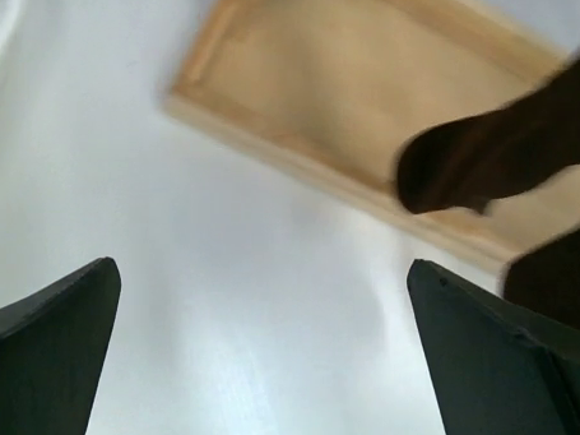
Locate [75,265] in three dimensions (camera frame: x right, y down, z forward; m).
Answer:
(-0.167, 0.038, 0.381)

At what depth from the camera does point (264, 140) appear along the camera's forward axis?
40.3 centimetres

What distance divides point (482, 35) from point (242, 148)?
0.921 feet

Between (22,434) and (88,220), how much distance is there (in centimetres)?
32.3

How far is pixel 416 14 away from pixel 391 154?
15.7 centimetres

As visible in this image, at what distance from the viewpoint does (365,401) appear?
0.429 meters

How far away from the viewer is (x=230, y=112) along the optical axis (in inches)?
15.46

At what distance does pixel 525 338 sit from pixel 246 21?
398mm

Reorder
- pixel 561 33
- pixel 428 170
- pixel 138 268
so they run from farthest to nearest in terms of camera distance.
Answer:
pixel 561 33 → pixel 138 268 → pixel 428 170

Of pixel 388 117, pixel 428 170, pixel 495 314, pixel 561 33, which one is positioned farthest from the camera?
pixel 561 33

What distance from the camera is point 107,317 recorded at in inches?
5.40

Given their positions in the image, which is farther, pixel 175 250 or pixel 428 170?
pixel 175 250

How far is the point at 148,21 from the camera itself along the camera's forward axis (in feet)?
1.438

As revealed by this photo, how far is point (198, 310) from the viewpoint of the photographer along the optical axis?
1.320 feet

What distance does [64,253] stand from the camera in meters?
0.381

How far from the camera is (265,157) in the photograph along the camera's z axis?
0.432 m

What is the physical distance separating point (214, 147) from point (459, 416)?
0.351 meters

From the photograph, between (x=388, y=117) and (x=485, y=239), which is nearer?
(x=485, y=239)

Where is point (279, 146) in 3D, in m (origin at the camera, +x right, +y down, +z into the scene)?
(-0.008, -0.058, 0.401)

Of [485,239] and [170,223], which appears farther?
[485,239]

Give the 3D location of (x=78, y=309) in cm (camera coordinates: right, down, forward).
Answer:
(-5.0, 2.2, 11.5)

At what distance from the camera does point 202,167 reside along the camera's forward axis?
1.399ft

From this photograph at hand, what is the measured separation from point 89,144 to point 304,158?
177mm
